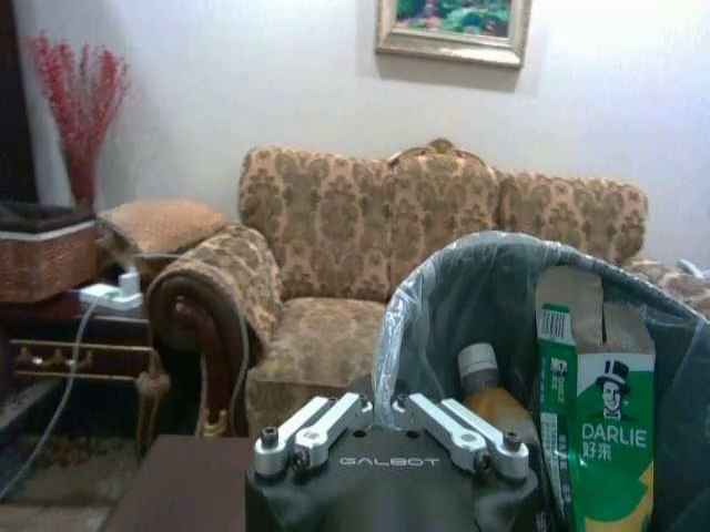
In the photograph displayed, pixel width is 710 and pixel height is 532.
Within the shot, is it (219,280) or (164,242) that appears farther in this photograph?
(164,242)

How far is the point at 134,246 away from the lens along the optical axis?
146.9 cm

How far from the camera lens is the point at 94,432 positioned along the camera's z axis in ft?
4.554

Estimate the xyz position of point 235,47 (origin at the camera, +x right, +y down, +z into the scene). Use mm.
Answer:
(-649, -877, 1886)

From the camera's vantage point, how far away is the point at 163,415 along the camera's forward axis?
1.314 meters

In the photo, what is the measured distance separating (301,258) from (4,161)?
152.3 cm

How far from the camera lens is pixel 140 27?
1.845 meters

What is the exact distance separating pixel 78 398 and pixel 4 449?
0.258 meters

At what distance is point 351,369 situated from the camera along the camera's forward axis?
3.997 ft

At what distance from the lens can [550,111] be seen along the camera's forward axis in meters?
2.021

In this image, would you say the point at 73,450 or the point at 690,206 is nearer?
the point at 73,450

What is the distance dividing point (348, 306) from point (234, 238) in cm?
53.8

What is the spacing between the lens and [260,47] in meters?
1.892

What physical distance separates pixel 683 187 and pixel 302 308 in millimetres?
2298

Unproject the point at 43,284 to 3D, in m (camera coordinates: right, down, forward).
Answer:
(-1.110, 0.038, 1.260)

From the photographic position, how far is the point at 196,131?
1.940 m

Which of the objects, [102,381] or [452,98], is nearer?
[102,381]
